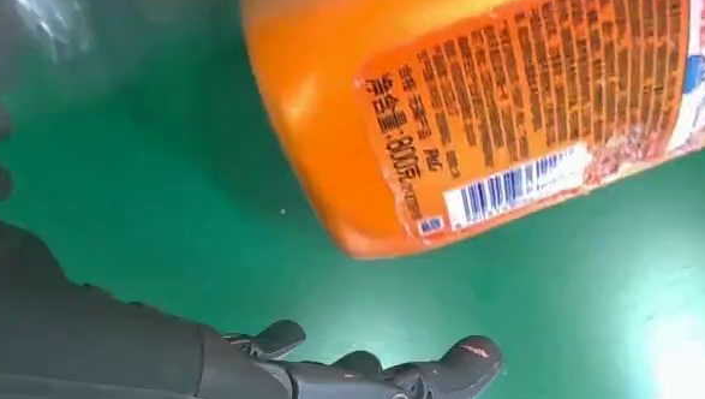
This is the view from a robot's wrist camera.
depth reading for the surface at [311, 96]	99 millimetres
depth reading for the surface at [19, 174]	174 millimetres
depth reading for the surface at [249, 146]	175 millimetres
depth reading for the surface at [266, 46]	101 millimetres
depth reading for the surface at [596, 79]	99 millimetres
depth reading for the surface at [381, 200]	110 millimetres
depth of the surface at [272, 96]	102 millimetres
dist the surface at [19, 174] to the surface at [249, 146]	76 millimetres
